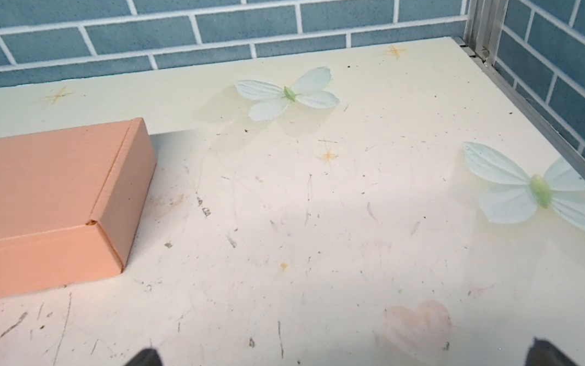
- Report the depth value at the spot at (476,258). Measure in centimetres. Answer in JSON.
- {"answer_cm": 22.2}
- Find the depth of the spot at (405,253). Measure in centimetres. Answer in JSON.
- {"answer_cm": 23.2}
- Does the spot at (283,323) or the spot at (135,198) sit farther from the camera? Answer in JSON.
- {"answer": "spot at (135,198)"}
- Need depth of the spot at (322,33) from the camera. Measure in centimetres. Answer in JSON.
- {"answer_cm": 46.9}
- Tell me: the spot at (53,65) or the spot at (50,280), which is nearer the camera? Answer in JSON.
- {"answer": "spot at (50,280)"}
